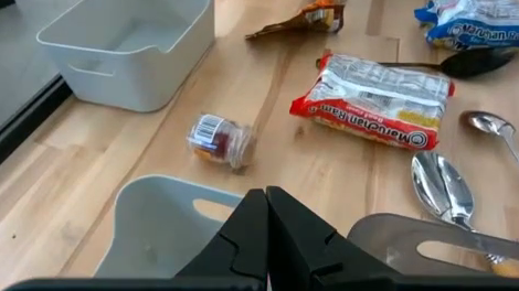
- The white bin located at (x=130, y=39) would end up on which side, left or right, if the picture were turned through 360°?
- left
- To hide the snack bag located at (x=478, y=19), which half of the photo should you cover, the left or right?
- right
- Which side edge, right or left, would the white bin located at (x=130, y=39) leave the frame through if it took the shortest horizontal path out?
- left
